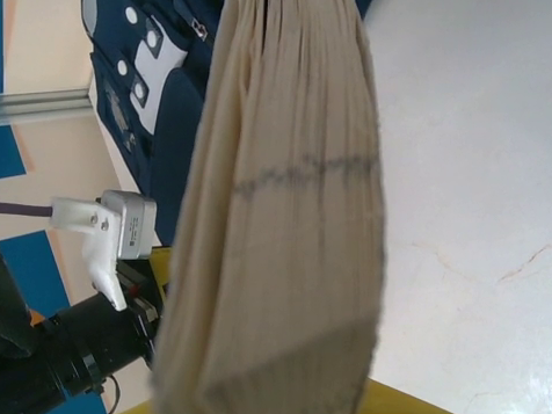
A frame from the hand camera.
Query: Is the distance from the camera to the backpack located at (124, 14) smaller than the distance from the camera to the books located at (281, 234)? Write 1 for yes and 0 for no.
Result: 0
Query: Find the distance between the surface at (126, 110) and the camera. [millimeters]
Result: 498 millimeters
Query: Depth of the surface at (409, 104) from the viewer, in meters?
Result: 0.289 meters
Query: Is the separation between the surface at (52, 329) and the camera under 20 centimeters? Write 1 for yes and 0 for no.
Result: 0
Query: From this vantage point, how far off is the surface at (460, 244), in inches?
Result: 11.1 inches
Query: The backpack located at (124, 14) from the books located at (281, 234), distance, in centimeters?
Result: 44.4 centimeters
